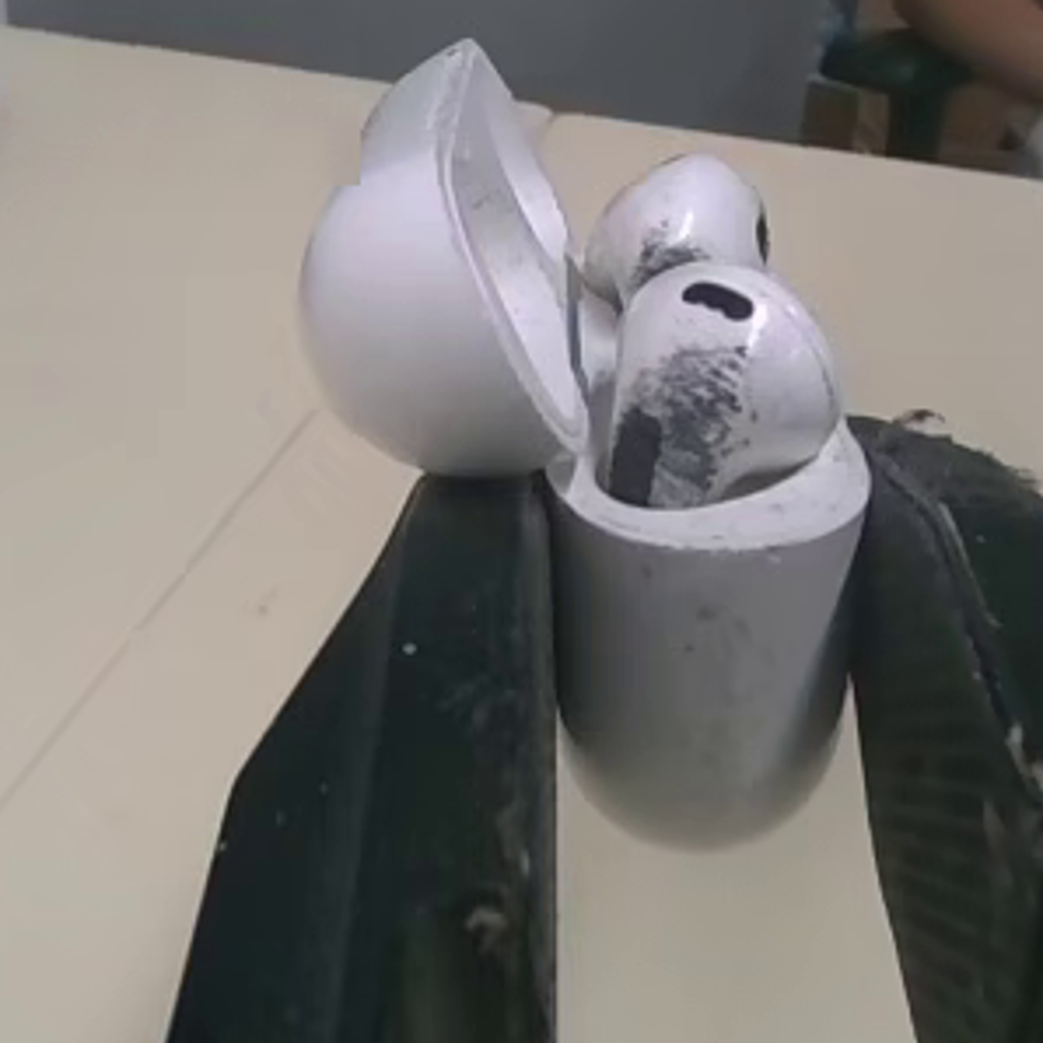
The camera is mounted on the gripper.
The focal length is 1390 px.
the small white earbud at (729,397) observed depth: 3.1 inches.
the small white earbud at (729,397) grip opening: 0.5 inches.
